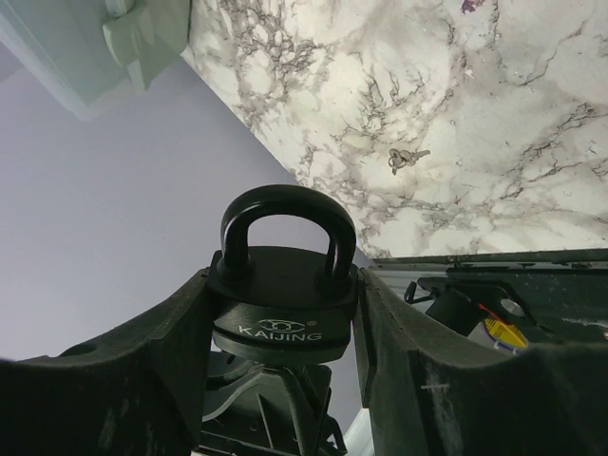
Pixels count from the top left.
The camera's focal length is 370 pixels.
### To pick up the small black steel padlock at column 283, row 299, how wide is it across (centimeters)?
~5.2 cm

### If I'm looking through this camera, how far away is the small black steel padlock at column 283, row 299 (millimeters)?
~123 mm

